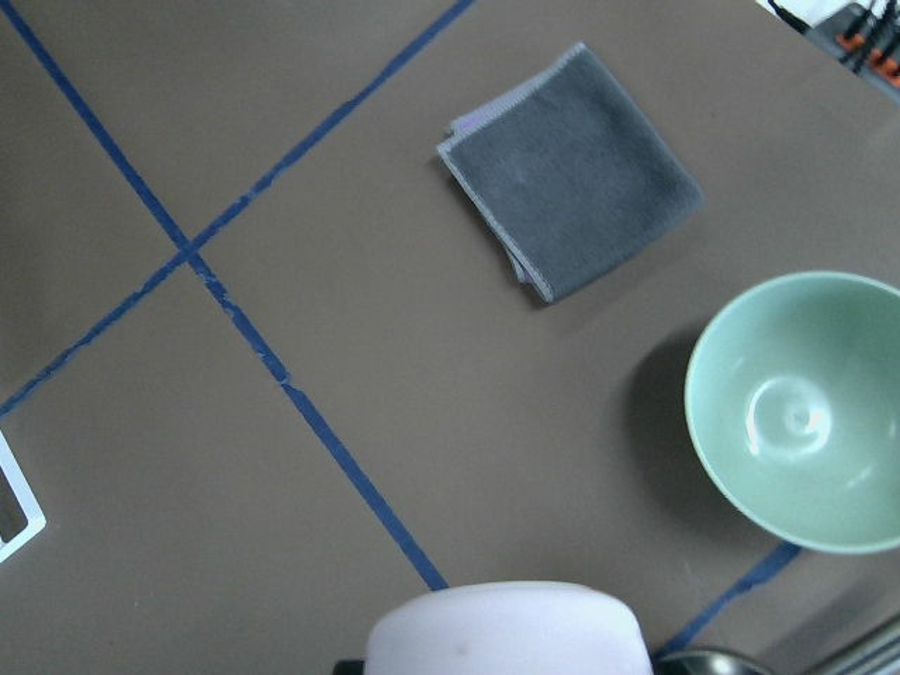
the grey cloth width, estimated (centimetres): 12
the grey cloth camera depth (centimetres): 41
